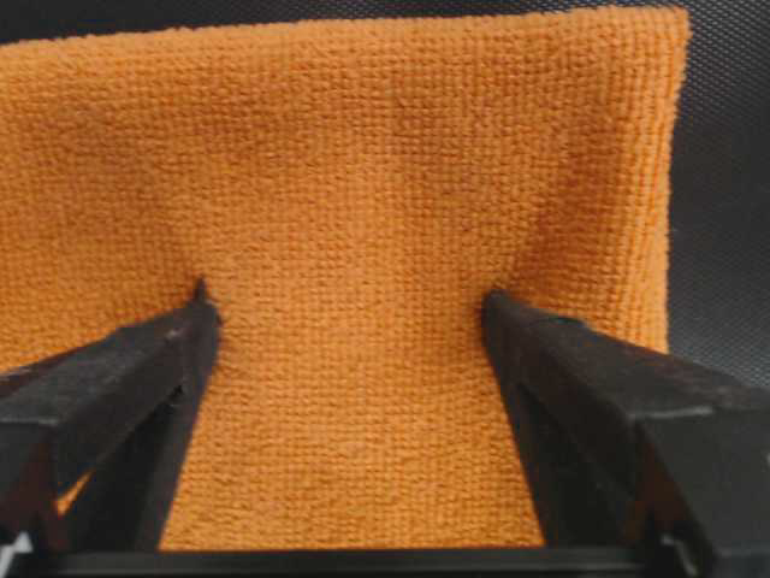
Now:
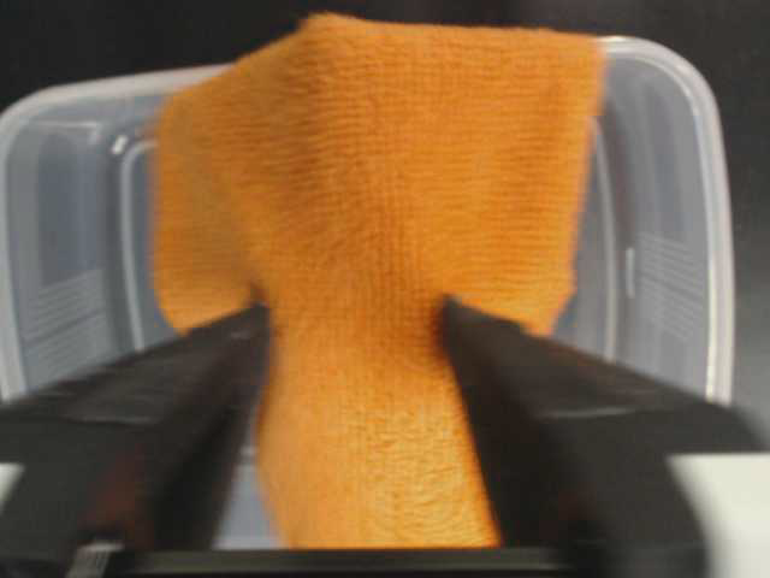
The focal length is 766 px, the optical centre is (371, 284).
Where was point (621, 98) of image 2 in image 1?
out of view
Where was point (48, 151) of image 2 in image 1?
out of view
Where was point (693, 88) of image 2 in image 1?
out of view
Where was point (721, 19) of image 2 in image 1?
out of view
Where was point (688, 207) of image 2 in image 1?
out of view
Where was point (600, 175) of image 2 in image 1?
out of view
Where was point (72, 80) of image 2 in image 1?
out of view
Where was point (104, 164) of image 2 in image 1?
out of view
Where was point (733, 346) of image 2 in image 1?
out of view
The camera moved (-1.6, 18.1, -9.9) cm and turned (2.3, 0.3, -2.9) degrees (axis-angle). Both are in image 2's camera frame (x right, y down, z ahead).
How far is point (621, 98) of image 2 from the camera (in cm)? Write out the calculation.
Same point in image 1: out of view, so can't triangulate
Estimated depth ≈ 26.2 cm
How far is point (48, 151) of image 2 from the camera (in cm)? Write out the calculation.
Same point in image 1: out of view, so can't triangulate
Estimated depth ≈ 24.1 cm
